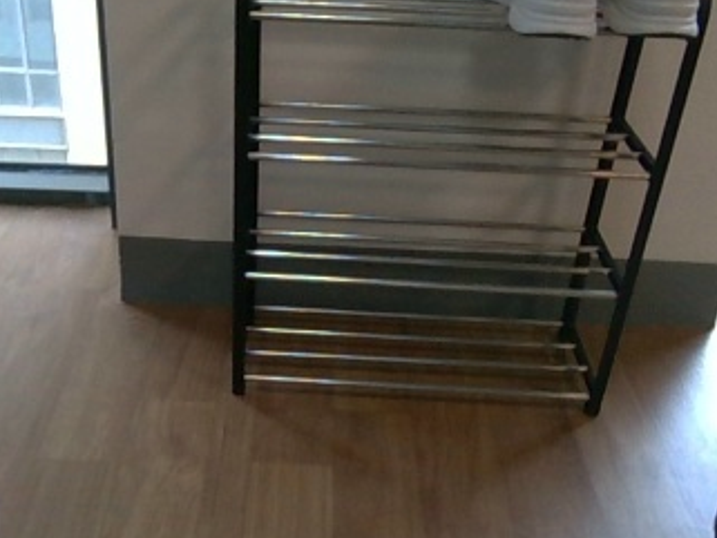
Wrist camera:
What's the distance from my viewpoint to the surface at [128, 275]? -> 1.247 metres
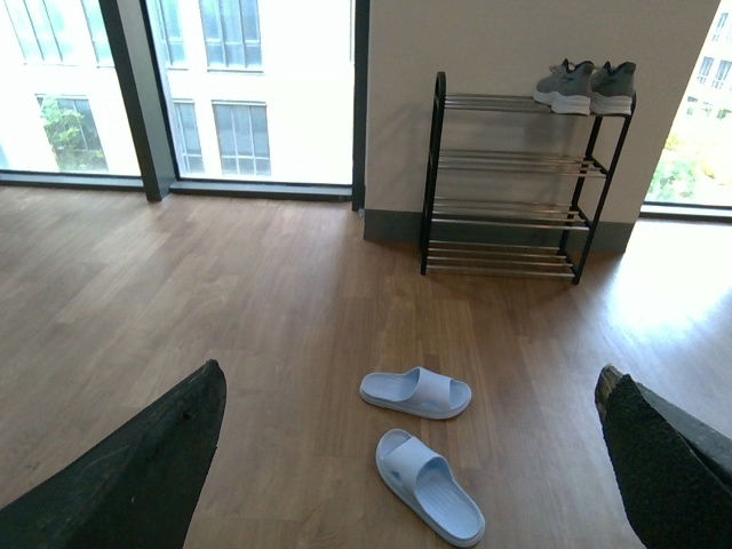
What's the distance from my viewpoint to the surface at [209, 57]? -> 1.673 metres
